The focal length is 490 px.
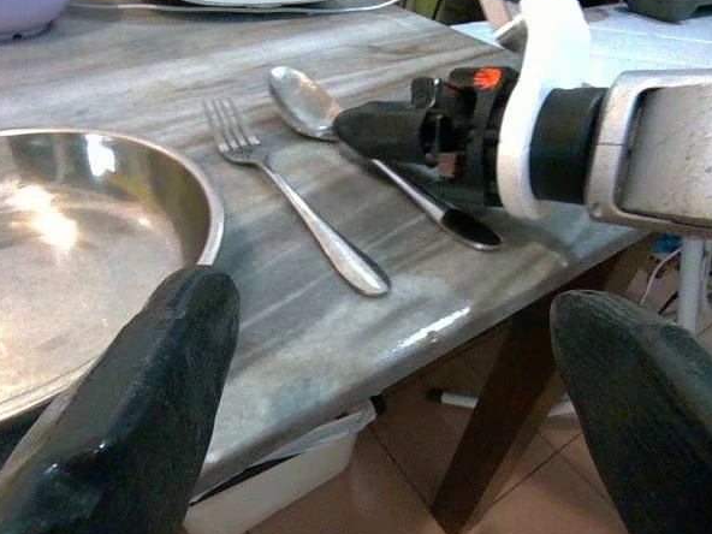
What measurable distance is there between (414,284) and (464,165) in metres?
0.058

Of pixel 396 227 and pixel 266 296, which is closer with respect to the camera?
pixel 266 296

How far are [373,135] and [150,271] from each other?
126 mm

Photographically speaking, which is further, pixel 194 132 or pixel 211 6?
pixel 211 6

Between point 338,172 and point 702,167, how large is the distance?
0.559 feet

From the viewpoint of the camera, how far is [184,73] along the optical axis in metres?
0.361

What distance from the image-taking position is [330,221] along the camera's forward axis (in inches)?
9.43

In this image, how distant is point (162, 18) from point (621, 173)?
1.413ft

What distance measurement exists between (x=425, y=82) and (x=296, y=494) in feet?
2.475

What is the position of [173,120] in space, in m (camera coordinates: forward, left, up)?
(0.303, 0.111, 0.090)

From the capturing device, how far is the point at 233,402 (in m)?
0.164

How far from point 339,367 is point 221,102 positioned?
0.224 meters

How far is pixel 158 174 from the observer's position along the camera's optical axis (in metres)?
0.215

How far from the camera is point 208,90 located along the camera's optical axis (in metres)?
0.342

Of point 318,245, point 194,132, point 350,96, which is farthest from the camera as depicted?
point 350,96

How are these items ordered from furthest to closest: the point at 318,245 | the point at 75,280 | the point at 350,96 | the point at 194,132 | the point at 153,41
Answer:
1. the point at 153,41
2. the point at 350,96
3. the point at 194,132
4. the point at 318,245
5. the point at 75,280

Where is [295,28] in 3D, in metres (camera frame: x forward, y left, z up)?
(0.460, 0.056, 0.223)

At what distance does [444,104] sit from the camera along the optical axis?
22.2cm

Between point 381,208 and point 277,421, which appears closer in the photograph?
point 277,421

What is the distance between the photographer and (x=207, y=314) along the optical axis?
0.084 m

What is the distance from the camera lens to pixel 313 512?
0.821 m

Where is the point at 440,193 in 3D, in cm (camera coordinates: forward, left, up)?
(26.0, -4.5, 3.9)

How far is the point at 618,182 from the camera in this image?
6.83 inches
